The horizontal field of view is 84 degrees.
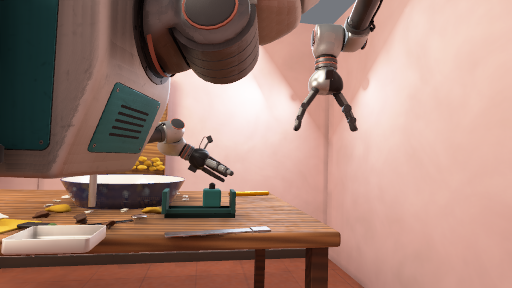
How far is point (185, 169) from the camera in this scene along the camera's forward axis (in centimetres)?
254.2

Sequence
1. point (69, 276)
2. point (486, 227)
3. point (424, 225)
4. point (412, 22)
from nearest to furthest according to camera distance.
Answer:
1. point (486, 227)
2. point (424, 225)
3. point (412, 22)
4. point (69, 276)

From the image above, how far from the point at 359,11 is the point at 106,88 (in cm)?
59.4

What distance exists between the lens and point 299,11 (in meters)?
0.367

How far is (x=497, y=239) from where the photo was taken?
1.174 metres

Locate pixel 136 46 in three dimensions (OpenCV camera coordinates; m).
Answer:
(-0.137, -0.112, 0.328)

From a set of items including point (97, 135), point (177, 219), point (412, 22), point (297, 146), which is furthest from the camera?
point (297, 146)

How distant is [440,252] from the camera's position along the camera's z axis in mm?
1448

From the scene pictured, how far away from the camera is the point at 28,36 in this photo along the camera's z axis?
271mm

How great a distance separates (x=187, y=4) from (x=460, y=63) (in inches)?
59.49

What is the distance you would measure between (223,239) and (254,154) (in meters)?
1.820

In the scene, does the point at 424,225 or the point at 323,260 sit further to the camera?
the point at 424,225

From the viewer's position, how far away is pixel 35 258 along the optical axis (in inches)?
89.82

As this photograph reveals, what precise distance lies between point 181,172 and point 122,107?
228.8cm

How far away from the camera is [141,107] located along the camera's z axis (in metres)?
0.364

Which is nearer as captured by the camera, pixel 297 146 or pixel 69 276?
pixel 69 276

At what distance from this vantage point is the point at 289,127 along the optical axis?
8.963 ft

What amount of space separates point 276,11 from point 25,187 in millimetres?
2764

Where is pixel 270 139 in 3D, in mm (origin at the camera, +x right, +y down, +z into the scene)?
(136, -42, 2694)

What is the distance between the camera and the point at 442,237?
4.724 ft

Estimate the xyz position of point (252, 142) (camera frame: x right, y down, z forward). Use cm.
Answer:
(-3.3, -1.4, 266.1)

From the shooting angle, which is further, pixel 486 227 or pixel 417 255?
pixel 417 255

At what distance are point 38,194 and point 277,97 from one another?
194.8 cm
